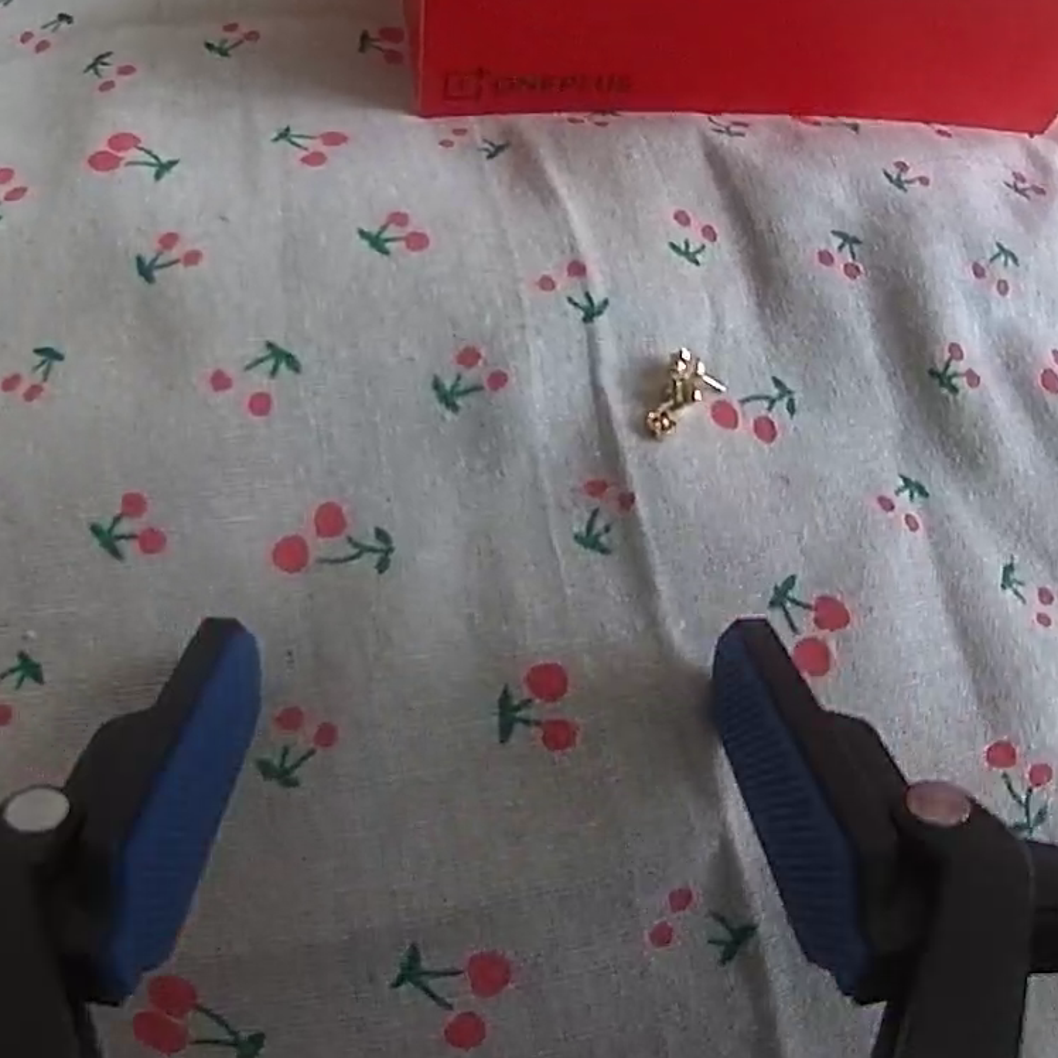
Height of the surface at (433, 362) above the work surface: 0.0in.
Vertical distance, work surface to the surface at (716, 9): 1.0in.
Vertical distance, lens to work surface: 4.9in.
